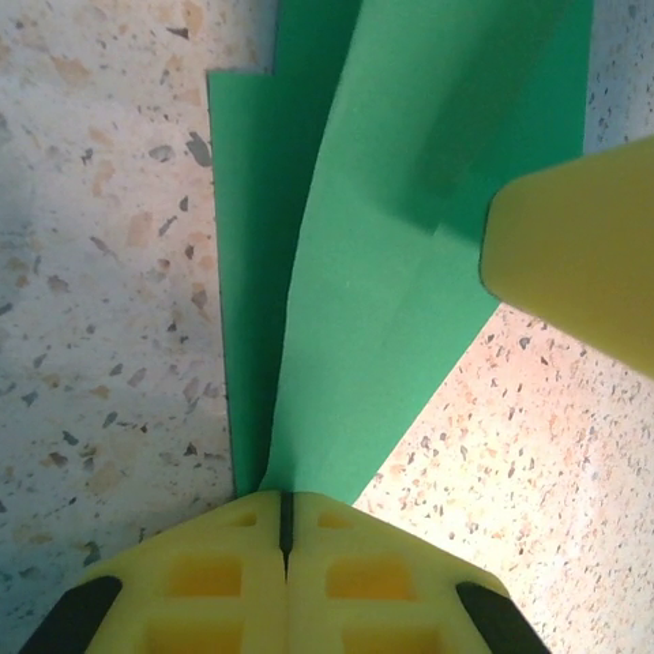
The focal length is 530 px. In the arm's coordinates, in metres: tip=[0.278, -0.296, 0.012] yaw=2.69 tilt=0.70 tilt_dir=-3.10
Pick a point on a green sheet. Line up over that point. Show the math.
Green sheet: at (436, 116)
Spot straight below the gripper: (276, 513)
Offset right in the picture ≈ 0.032 m
Offset up in the picture ≈ 0.071 m
Picture right, in the arm's axes = (cos(yaw), sin(yaw)) = (cos(2.69), sin(2.69)) = (-0.900, 0.436)
Picture up, in the arm's axes = (-sin(yaw), cos(yaw)) = (-0.436, -0.900)
Move = offset right * picture right + offset up * picture up = 0.032 * (-0.900, 0.436) + 0.071 * (-0.436, -0.900) = (-0.060, -0.050) m
Target = tip + move = (0.278, -0.296) + (-0.060, -0.050) = (0.218, -0.346) m
Length of the move = sqrt((-0.060)^2 + (-0.050)^2) = 0.078 m
Lined up already (within 0.02 m)? 0.078 >= 0.02, so no
